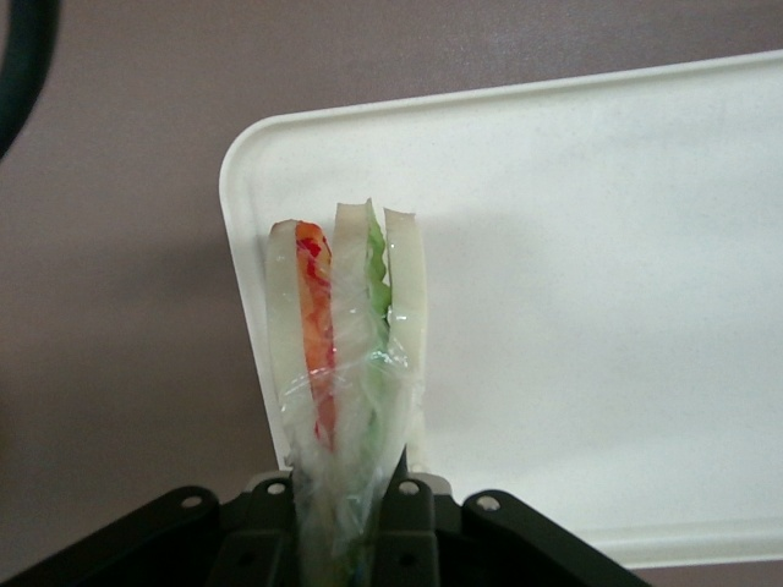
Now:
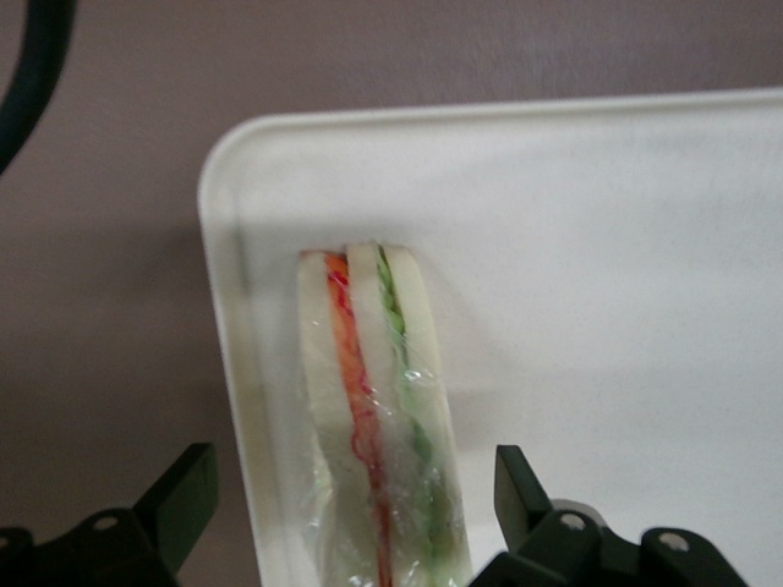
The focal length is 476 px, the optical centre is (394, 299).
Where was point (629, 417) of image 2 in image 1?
[611, 363]
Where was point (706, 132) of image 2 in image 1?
[657, 101]
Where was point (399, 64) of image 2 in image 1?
[381, 63]
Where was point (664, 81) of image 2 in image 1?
[615, 59]
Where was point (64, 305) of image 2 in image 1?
[110, 293]
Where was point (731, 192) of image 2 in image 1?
[684, 153]
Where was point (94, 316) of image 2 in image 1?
[136, 301]
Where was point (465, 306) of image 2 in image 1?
[455, 271]
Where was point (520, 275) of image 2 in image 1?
[501, 241]
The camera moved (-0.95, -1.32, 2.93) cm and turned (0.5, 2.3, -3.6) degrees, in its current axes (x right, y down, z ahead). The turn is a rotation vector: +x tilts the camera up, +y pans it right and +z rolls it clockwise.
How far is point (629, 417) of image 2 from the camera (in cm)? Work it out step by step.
In image 1: (611, 363)
Lens distortion: small
With the camera's turn undone = (611, 363) rotated by (-0.5, -2.3, 3.6) degrees = (584, 379)
Disparity in x = 584 - 629 = -45 px
Pixels from centre = 584 - 394 = 190 px
Depth = (focal length × move right - pixels from centre × move ahead) / disparity = (476 × (-0.95) - 190 × 2.93) / (-45) = (-452.2 - 556.7) / (-45) = -1008.9 / (-45) = 22.4 cm
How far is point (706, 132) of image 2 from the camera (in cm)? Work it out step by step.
In image 1: (657, 101)
Lens distortion: small
With the camera's turn undone = (657, 101) rotated by (-0.5, -2.3, 3.6) degrees = (643, 126)
Disparity in x = 643 - 706 = -63 px
Pixels from centre = 643 - 394 = 249 px
Depth = (focal length × move right - pixels from centre × move ahead) / disparity = (476 × (-0.95) - 249 × 2.93) / (-63) = (-452.2 - 729.57) / (-63) = -1181.77 / (-63) = 18.8 cm
